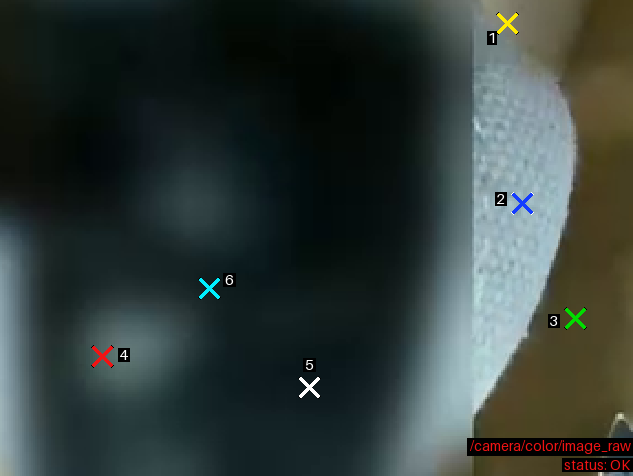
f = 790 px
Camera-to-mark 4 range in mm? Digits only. 65
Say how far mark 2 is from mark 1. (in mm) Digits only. 80
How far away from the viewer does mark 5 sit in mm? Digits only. 67
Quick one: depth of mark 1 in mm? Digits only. 152
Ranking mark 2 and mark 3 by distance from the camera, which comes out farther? mark 3
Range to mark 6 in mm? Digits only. 65
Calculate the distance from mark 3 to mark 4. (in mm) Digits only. 116
